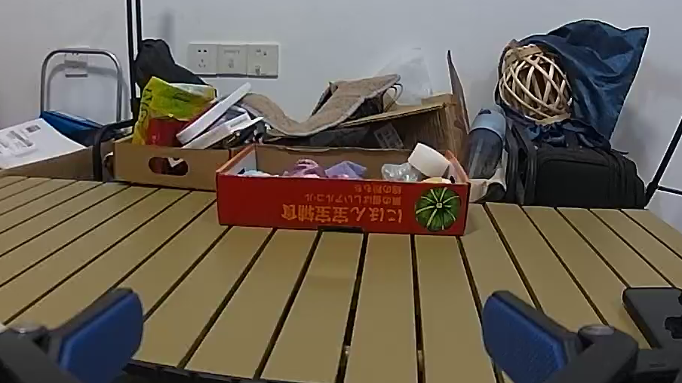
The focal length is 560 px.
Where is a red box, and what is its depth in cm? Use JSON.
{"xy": [247, 200], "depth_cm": 71.3}
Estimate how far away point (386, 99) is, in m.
1.203
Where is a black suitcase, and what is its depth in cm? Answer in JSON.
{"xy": [574, 176], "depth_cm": 99.6}
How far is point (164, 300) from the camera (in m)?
0.503
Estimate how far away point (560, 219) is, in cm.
76.1
